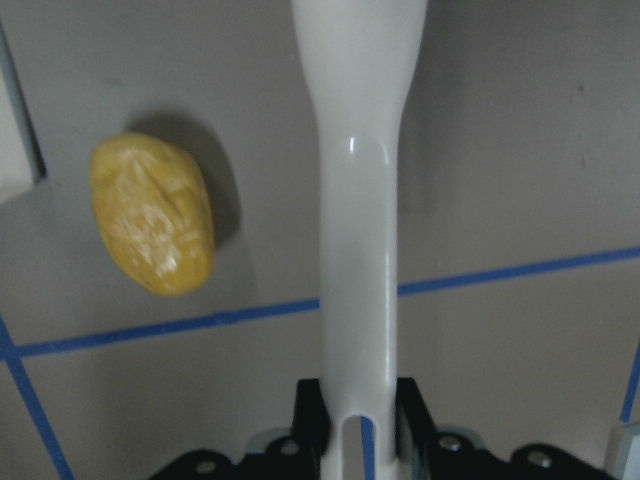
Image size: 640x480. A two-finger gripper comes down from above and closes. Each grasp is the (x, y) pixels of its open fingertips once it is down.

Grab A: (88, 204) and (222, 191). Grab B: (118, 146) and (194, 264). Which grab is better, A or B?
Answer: A

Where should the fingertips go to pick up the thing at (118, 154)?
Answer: [[85, 214], [229, 203]]

